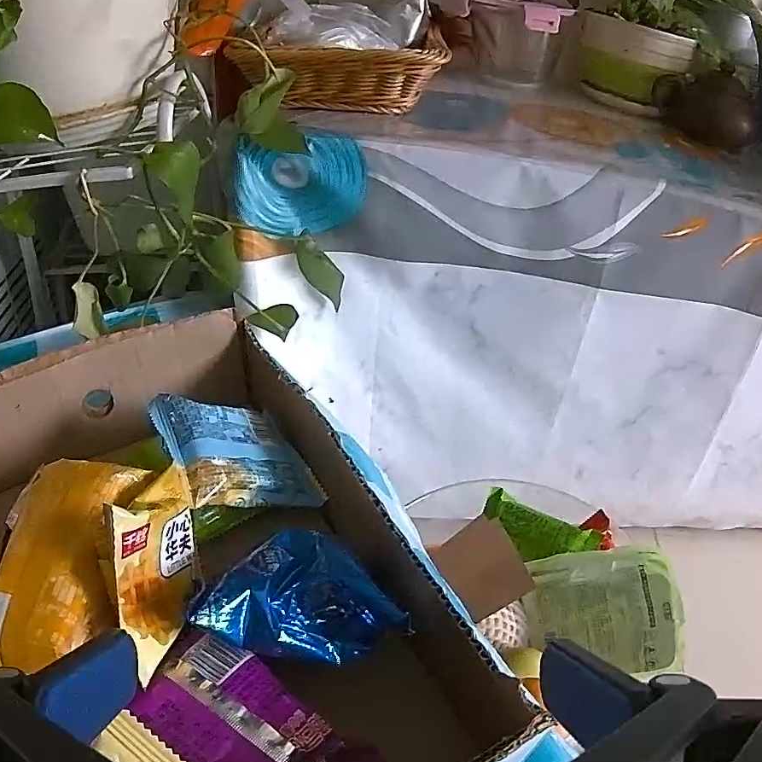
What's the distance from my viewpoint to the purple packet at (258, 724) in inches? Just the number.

8.5

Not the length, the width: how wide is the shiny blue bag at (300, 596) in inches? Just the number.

2.0

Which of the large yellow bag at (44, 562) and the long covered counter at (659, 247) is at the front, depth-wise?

large yellow bag

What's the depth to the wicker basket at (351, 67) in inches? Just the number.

17.3

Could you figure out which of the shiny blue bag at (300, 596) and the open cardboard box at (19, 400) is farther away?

open cardboard box

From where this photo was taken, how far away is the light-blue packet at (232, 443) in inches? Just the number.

12.1

